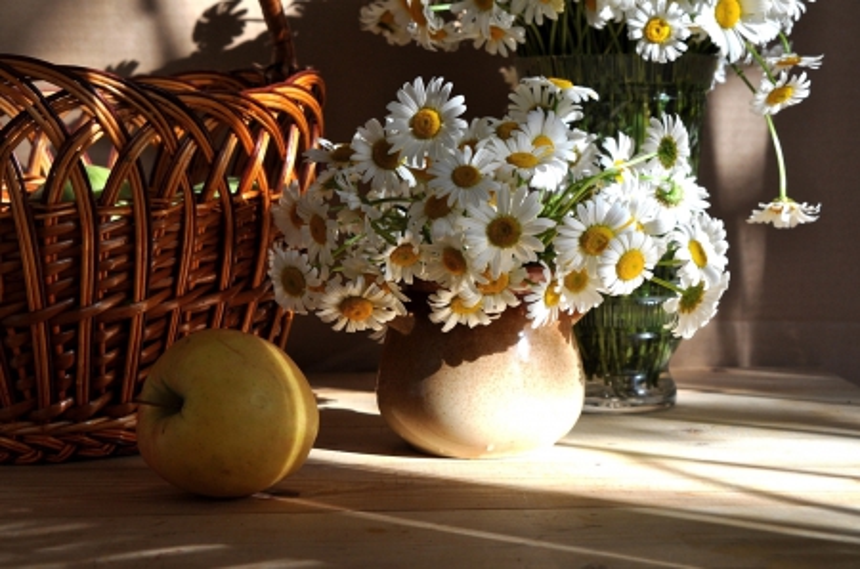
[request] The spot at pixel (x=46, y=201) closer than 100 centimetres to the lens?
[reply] yes
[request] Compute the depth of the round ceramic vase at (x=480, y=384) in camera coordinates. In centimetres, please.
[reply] I'd say 81.2 centimetres.
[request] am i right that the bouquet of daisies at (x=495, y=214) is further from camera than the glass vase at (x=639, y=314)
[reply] no
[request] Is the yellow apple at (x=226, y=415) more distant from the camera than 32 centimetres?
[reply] yes
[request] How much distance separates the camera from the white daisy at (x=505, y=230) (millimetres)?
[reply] The white daisy at (x=505, y=230) sits about 760 millimetres away.
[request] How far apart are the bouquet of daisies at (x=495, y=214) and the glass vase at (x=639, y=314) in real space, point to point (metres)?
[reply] Close to 0.205 metres.
